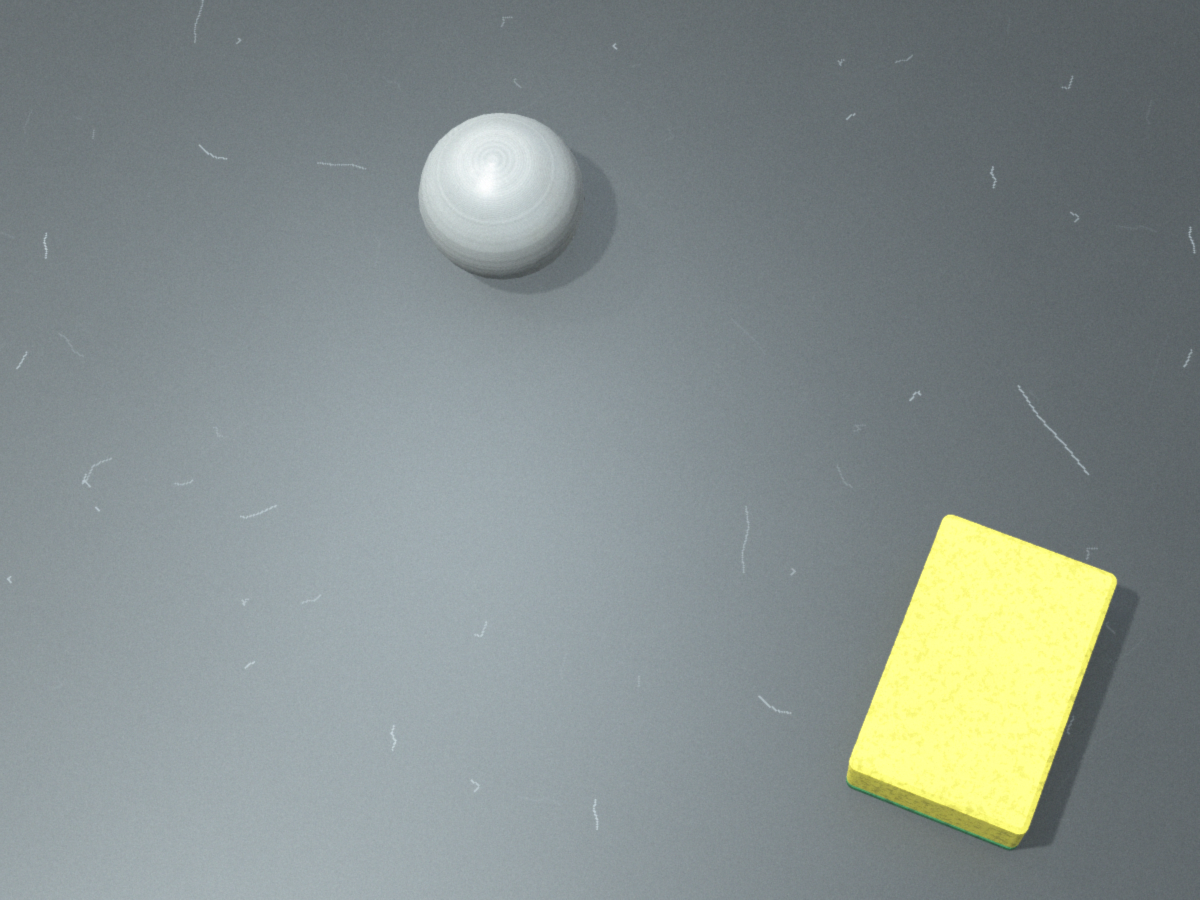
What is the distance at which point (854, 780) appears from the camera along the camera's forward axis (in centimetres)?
86.3

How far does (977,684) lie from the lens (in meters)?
0.85

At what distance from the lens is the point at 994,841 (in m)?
0.86

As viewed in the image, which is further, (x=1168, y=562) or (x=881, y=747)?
(x=1168, y=562)

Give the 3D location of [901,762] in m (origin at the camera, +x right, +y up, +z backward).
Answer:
(0.110, -0.114, -0.844)

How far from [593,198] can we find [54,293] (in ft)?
0.75

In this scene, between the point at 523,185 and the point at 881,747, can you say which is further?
the point at 523,185

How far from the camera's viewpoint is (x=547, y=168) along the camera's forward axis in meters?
0.91

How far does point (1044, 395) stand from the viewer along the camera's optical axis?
0.93m

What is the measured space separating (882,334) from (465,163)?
182 mm

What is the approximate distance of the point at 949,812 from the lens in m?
0.85

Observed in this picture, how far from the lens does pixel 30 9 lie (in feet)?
3.33

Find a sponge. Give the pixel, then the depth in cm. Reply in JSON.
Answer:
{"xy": [980, 682], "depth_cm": 85.2}

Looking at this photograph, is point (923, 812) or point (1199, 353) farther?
point (1199, 353)

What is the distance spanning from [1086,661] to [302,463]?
31.9cm

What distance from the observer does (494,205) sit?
902mm

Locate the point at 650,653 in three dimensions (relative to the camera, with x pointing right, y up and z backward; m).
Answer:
(0.020, -0.079, -0.903)

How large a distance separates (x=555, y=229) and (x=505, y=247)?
0.02 meters
